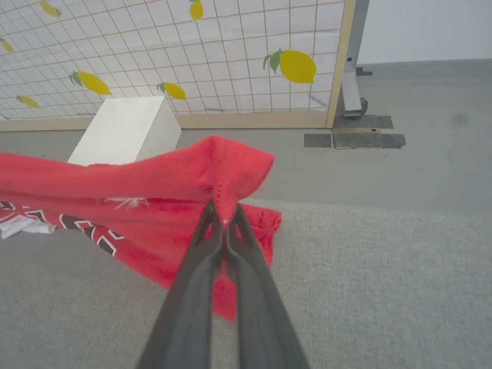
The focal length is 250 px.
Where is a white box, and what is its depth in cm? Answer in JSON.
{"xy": [132, 132], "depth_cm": 70.5}
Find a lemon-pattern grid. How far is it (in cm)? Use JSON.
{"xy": [232, 55], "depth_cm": 60.5}
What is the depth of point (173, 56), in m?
0.641
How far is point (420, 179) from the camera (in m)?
0.579
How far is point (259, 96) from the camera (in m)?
0.692
